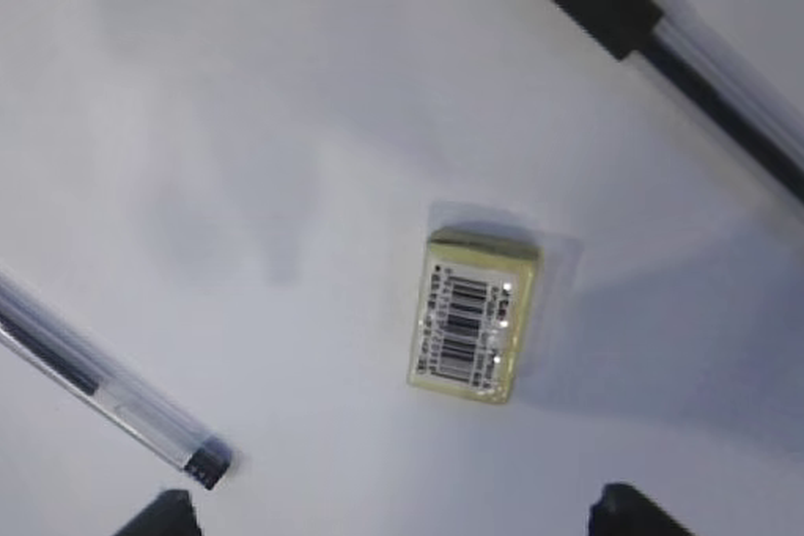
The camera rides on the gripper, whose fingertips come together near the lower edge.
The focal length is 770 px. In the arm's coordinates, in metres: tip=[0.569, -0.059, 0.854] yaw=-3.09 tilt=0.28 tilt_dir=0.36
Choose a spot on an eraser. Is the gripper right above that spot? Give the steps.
Eraser: at (469, 323)
Spot straight below the gripper: (443, 369)
Offset right in the picture ≈ 0.005 m
Offset up in the picture ≈ 0.011 m
Picture right, in the arm's axes = (cos(yaw), sin(yaw)) = (cos(-3.09), sin(-3.09)) = (-0.999, -0.052)
Picture up, in the arm's axes = (-sin(yaw), cos(yaw)) = (0.052, -0.999)
Move = offset right × picture right + offset up × picture up = 0.005 × (-0.999, -0.052) + 0.011 × (0.052, -0.999) = (-0.004, -0.011) m
Goal = tip + move = (0.569, -0.059) + (-0.004, -0.011) = (0.565, -0.070) m
Distance to move = √((-0.004)² + (-0.011)²) = 0.012 m
Lined up (within 0.02 m)? 0.012 < 0.02, so yes
